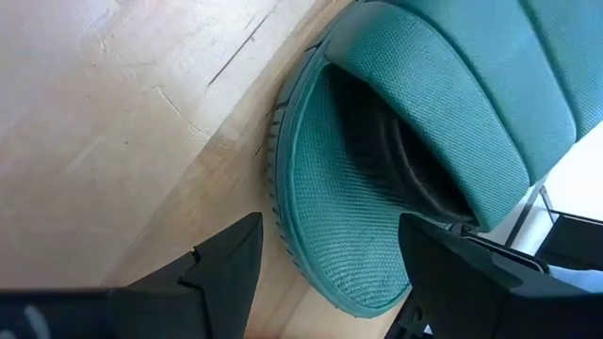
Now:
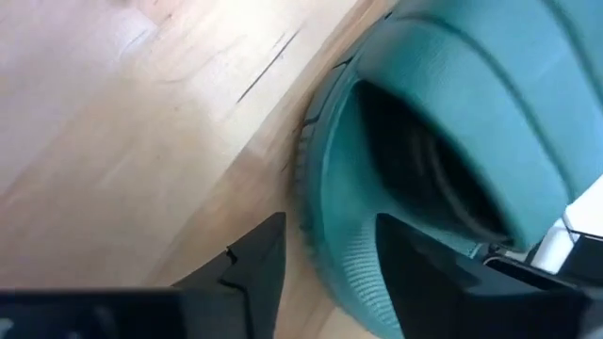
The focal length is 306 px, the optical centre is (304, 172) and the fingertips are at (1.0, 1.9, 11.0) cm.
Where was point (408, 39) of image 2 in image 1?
[375, 22]
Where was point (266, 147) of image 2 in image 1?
[239, 130]
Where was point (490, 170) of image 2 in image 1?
[453, 152]
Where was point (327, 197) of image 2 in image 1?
[297, 181]
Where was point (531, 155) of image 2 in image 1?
[494, 139]
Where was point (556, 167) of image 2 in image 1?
[518, 152]
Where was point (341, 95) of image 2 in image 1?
[310, 79]
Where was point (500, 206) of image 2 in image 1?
[463, 187]
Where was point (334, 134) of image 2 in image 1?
[303, 118]
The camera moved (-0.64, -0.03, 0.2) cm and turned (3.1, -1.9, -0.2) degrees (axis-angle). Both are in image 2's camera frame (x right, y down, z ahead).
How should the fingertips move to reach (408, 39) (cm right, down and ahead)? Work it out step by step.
In image 1: (375, 22)
Lens distortion: small
Without the rotation = (375, 22) rotated by (-3.1, 1.9, 0.2) degrees = (384, 41)
Disparity in x = 384 - 408 = -24 px
Pixels from centre = 384 - 304 = 80 px
Depth = (focal length · move right - pixels from centre · move ahead) / disparity = (306 · (-0.64) - 80 · 0.2) / (-24) = (-195.84 - 16) / (-24) = -211.84 / (-24) = 8.8 cm
Right of the camera = (x - centre x) · depth / focal length = (408 - 304) · 8.8 / 306 = 3.0 cm
Down from the camera = (y - centre y) · depth / focal length = (39 - 172) · 8.8 / 306 = -3.8 cm
From the fingertips = (right, down, depth) - fingertips = (3.0, -3.8, 8.8) - (1.0, 1.9, 11.0) = (2.0, -5.7, -2.2) cm
Between the fingers? no
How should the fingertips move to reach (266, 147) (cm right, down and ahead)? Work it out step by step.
In image 1: (239, 130)
Lens distortion: small
Without the rotation = (239, 130) rotated by (-3.1, 1.9, 0.2) degrees = (250, 147)
Disparity in x = 250 - 266 = -16 px
Pixels from centre = 250 - 304 = -54 px
Depth = (focal length · move right - pixels from centre · move ahead) / disparity = (306 · (-0.64) - (-54) · 0.2) / (-16) = (-195.84 - (-10.8)) / (-16) = -185.04 / (-16) = 11.6 cm
Right of the camera = (x - centre x) · depth / focal length = (266 - 304) · 11.6 / 306 = -1.4 cm
Down from the camera = (y - centre y) · depth / focal length = (147 - 172) · 11.6 / 306 = -0.9 cm
From the fingertips = (right, down, depth) - fingertips = (-1.4, -0.9, 11.6) - (1.0, 1.9, 11.0) = (-2.4, -2.8, 0.6) cm
Between the fingers? no
